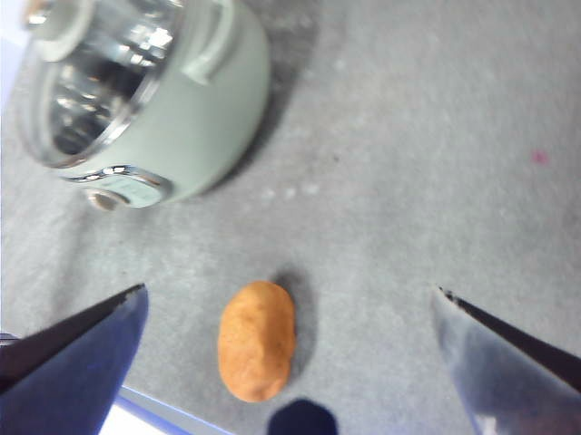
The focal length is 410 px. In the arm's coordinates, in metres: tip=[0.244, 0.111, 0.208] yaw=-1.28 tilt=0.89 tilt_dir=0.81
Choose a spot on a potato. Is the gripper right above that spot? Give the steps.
Potato: at (256, 340)
Spot straight below the gripper: (442, 341)
Error right in the image ≈ -0.127 m
Error up in the image ≈ 0.000 m
Image right, in the arm's axes = (cos(yaw), sin(yaw)) = (cos(-1.28), sin(-1.28)) = (0.287, -0.958)
Image up, in the arm's axes = (-sin(yaw), cos(yaw)) = (0.958, 0.287)
Move = error right × image right + error up × image up = -0.127 × (0.287, -0.958) + 0.000 × (0.958, 0.287) = (-0.036, 0.122) m
New position = tip + move = (0.244, 0.111) + (-0.036, 0.122) = (0.208, 0.233) m
Length of the move = √((-0.036)² + 0.122²) = 0.127 m
Lined up (within 0.02 m)? 0.127 ≥ 0.02, so no
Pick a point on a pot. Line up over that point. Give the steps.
Pot: at (150, 101)
Spot straight below the gripper: (442, 341)
Error right in the image ≈ -0.173 m
Error up in the image ≈ 0.178 m
Image right, in the arm's axes = (cos(yaw), sin(yaw)) = (cos(-1.28), sin(-1.28)) = (0.287, -0.958)
Image up, in the arm's axes = (-sin(yaw), cos(yaw)) = (0.958, 0.287)
Move = error right × image right + error up × image up = -0.173 × (0.287, -0.958) + 0.178 × (0.958, 0.287) = (0.121, 0.217) m
New position = tip + move = (0.244, 0.111) + (0.121, 0.217) = (0.365, 0.328) m
Length of the move = √(0.121² + 0.217²) = 0.248 m
Already lined up (within 0.02 m)? 0.248 ≥ 0.02, so no
